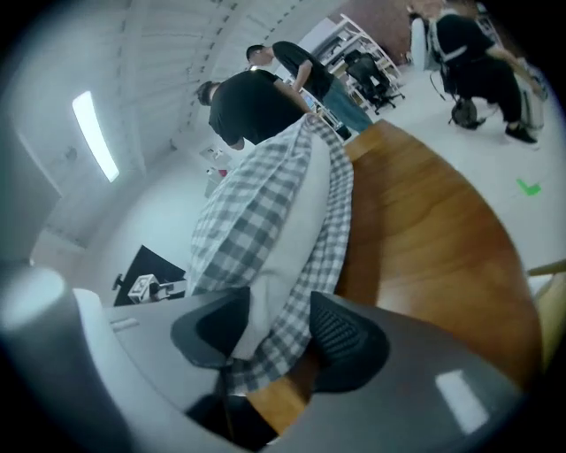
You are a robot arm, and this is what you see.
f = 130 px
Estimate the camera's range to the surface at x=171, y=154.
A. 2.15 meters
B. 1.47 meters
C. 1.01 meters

A

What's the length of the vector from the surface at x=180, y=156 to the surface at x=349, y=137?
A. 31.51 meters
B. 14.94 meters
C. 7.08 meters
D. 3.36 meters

D

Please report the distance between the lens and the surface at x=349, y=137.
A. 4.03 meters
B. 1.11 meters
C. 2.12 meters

C

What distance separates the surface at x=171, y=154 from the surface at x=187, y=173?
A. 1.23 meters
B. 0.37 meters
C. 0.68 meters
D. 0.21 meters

C

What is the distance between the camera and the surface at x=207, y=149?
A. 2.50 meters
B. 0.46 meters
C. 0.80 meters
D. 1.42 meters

A

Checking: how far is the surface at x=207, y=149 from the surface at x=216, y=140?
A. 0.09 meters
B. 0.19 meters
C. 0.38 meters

C

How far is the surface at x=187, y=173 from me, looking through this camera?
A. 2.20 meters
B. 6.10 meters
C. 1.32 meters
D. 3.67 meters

A

